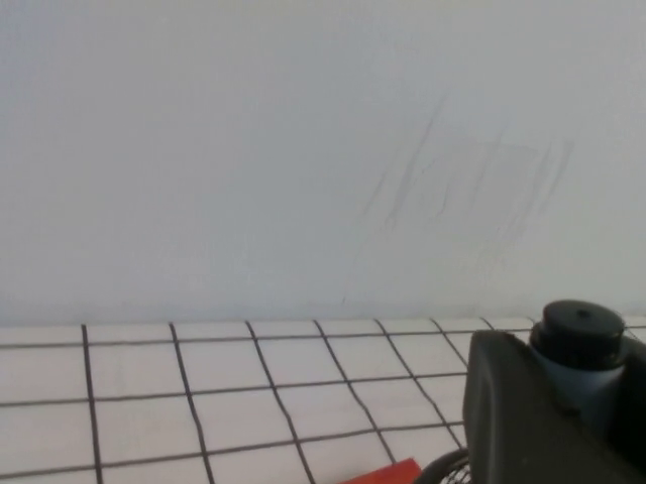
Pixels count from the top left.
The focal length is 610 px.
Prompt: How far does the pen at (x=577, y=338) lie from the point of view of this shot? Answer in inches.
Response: 4.1 inches.

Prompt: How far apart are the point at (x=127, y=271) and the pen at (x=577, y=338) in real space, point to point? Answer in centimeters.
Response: 28.6 centimeters.

